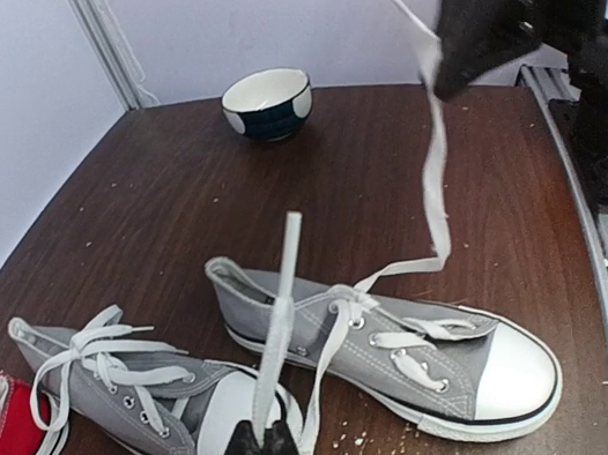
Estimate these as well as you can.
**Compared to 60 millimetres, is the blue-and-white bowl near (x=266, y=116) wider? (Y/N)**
Y

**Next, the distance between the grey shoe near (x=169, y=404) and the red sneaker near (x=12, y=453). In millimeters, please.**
about 145 millimetres

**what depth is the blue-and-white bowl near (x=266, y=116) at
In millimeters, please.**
about 431 millimetres

